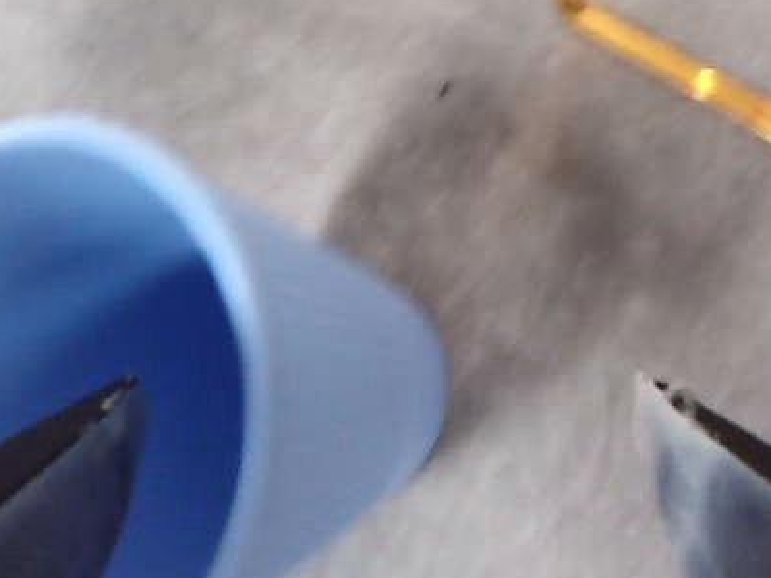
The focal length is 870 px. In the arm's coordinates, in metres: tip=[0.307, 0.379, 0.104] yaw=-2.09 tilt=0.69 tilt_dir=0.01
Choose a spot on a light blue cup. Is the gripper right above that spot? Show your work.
Light blue cup: at (55, 260)
Where the gripper would land: (550, 436)
Offset right in the image ≈ -0.075 m
Offset up in the image ≈ 0.032 m
Image right, in the arm's axes = (cos(yaw), sin(yaw)) = (cos(-2.09), sin(-2.09)) = (-0.496, -0.868)
Image up, in the arm's axes = (-sin(yaw), cos(yaw)) = (0.868, -0.496)
Move = offset right · image right + offset up · image up = -0.075 · (-0.496, -0.868) + 0.032 · (0.868, -0.496) = (0.065, 0.049) m
Target = tip + move = (0.307, 0.379) + (0.065, 0.049) = (0.372, 0.428) m
Distance to move = √(0.065² + 0.049²) = 0.081 m
Lined up (within 0.02 m)? 0.081 ≥ 0.02, so no
